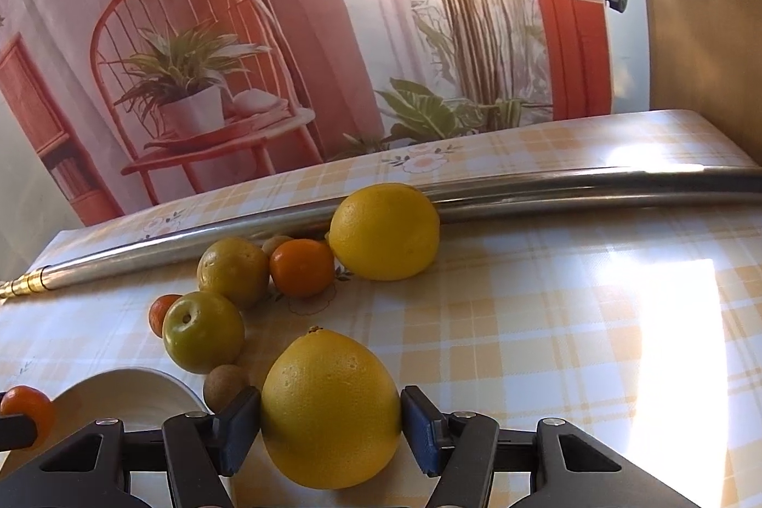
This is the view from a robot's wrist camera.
Input: Length of the straight line joining the long metal pole @ column 567, row 190 and the lemon @ column 329, row 400? Tell me briefly.
Output: About 0.200 m, straight-line.
Input: From the camera's point of view, which is nearer: the small brown fruit @ column 226, row 381 or the lemon @ column 329, row 400? Answer in a sentence.
Output: The lemon is nearer the lens.
Input: How far would I have to move to get from the bowl @ column 144, row 398 to the small brown fruit @ column 226, row 381 in a straight line? Tell me briefly.
Output: Estimated: 0.060 m.
Input: Does the width of the lemon @ column 329, row 400 exceed 0.02 m? Reply YES or NO.
Output: YES
